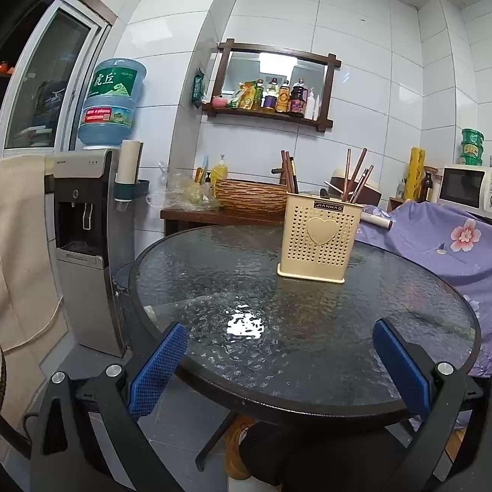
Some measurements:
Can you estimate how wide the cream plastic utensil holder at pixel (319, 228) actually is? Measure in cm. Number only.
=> 13.2
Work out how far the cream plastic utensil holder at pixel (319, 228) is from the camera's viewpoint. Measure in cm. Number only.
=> 40.9
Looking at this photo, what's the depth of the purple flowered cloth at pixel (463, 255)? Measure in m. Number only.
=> 0.728
